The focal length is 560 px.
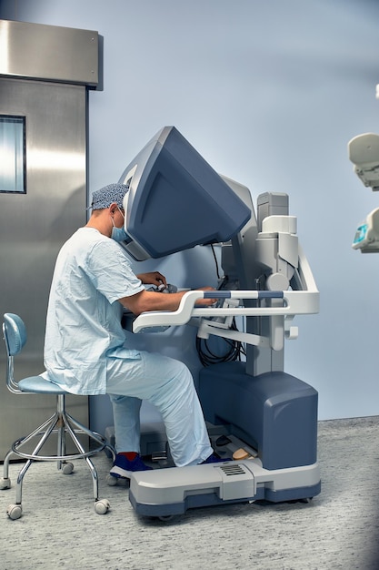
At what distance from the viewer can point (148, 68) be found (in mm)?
3160

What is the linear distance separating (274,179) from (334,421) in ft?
5.14

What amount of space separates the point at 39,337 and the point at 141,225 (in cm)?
102

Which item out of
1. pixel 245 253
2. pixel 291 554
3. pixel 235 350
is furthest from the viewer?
pixel 235 350

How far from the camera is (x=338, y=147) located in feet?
11.6

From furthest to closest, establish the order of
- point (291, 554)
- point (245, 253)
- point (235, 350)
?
point (235, 350)
point (245, 253)
point (291, 554)

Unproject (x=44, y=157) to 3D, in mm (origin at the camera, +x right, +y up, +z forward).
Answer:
(-766, 672, 2967)

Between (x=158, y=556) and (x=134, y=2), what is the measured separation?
279 centimetres

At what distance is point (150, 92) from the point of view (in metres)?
3.17

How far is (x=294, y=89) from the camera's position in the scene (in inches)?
135

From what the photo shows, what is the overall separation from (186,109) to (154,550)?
2311 millimetres

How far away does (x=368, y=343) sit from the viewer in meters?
3.64

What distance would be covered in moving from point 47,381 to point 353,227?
7.11ft

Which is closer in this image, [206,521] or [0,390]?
[206,521]

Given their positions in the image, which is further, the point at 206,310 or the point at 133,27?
the point at 133,27

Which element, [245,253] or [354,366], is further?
[354,366]

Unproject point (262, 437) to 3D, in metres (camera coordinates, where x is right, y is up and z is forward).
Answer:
(0.31, -0.66, 2.42)

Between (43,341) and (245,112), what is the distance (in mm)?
1775

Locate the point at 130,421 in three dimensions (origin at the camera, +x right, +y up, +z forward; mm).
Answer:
(-284, -654, 2695)

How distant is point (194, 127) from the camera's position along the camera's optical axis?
10.7 ft

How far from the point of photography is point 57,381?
8.01ft

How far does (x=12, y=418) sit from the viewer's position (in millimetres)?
2975

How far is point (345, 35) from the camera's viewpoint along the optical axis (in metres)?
3.55
